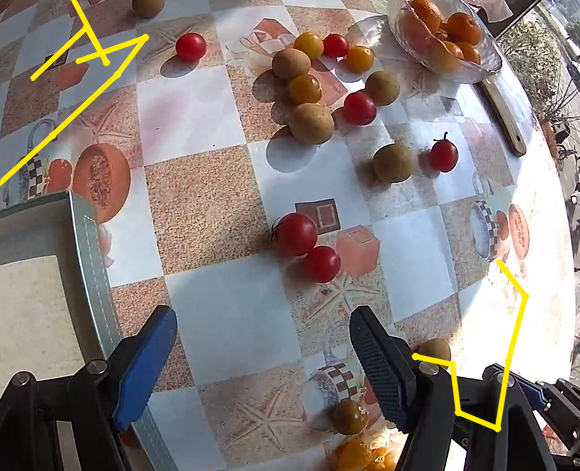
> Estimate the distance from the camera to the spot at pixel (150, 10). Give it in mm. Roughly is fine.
155 mm.
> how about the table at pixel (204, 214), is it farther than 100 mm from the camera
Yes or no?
Yes.
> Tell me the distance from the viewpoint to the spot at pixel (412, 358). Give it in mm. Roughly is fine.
80 mm.
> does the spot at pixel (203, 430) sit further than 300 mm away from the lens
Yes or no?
No.
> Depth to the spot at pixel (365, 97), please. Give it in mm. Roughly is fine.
169 mm.
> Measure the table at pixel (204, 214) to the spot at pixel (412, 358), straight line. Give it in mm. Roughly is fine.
126 mm.
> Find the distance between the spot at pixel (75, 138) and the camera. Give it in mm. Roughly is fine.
143 mm.
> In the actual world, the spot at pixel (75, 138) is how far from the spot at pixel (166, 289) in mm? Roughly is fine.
119 mm.
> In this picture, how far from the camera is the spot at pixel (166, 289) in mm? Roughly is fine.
146 mm.
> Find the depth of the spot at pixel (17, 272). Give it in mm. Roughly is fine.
120 mm.
